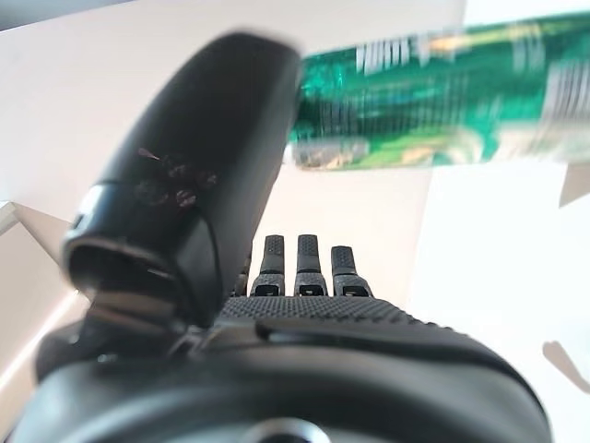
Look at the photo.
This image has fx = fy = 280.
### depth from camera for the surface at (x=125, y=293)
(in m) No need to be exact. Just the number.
0.05

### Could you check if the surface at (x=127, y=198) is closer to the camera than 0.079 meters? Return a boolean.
true

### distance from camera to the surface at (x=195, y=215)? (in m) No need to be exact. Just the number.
0.05

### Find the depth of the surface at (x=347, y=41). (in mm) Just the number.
300

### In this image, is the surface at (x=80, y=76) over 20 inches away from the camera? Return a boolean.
false

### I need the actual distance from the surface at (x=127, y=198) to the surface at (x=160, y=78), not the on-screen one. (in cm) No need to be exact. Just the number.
38

